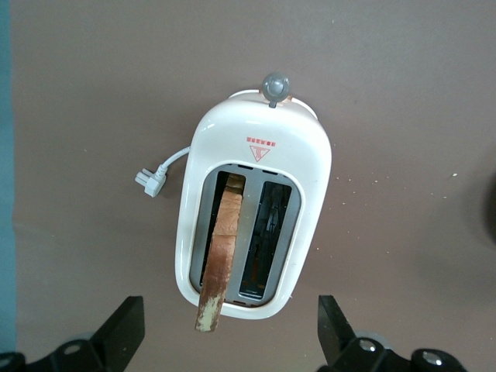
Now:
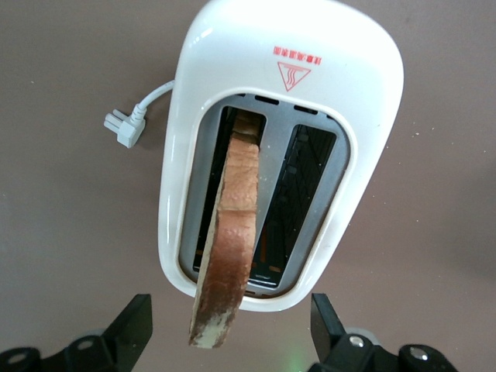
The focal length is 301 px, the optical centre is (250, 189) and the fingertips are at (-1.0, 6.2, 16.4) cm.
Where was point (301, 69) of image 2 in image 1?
[264, 149]
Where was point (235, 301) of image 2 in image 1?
[222, 289]
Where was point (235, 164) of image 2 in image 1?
[225, 207]
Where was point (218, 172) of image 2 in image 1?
[216, 213]
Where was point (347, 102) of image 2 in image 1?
[294, 167]
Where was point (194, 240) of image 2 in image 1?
[200, 263]
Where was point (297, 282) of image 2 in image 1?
[276, 293]
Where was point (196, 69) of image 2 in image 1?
[202, 149]
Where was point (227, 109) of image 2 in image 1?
[221, 173]
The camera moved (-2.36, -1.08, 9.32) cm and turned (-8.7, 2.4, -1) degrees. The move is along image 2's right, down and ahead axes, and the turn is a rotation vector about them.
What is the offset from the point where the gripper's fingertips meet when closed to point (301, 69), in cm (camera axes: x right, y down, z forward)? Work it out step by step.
In image 1: (264, 149)
Lens distortion: small
Without the rotation = (264, 149) rotated by (8.7, -2.4, 1) degrees = (253, 101)
Shift in x = 253 - 301 = -48 px
Pixels from centre = 253 - 250 = 3 px
Depth = (focal length × move right - pixels from centre × move ahead) / shift = (301 × (-2.36) - 3 × 9.32) / (-48) = (-710.36 - 27.96) / (-48) = -738.32 / (-48) = 15.4 cm
Right of the camera = (x - centre x) × depth / focal length = (301 - 250) × 15.4 / 301 = 2.6 cm
Down from the camera = (y - centre y) × depth / focal length = (69 - 189) × 15.4 / 301 = -6.1 cm
Offset = (right, down, depth) - fingertips = (2.6, -6.1, 15.4) - (-1.0, 6.2, 16.4) = (3.6, -12.3, -1.0) cm
Between the fingers? no
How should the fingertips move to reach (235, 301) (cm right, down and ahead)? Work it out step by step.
In image 1: (222, 289)
Lens distortion: small
Without the rotation = (222, 289) rotated by (8.7, -2.4, 1) degrees = (209, 240)
Shift in y = 240 - 301 = -61 px
Pixels from centre = 240 - 189 = 51 px
Depth = (focal length × move down - pixels from centre × move ahead) / shift = (301 × (-1.08) - 51 × 9.32) / (-61) = (-325.08 - 475.32) / (-61) = -800.4 / (-61) = 13.1 cm
Right of the camera = (x - centre x) × depth / focal length = (235 - 250) × 13.1 / 301 = -0.7 cm
Down from the camera = (y - centre y) × depth / focal length = (301 - 189) × 13.1 / 301 = 4.9 cm
Offset = (right, down, depth) - fingertips = (-0.7, 4.9, 13.1) - (-1.0, 6.2, 16.4) = (0.3, -1.3, -3.3) cm
Between the fingers? maybe
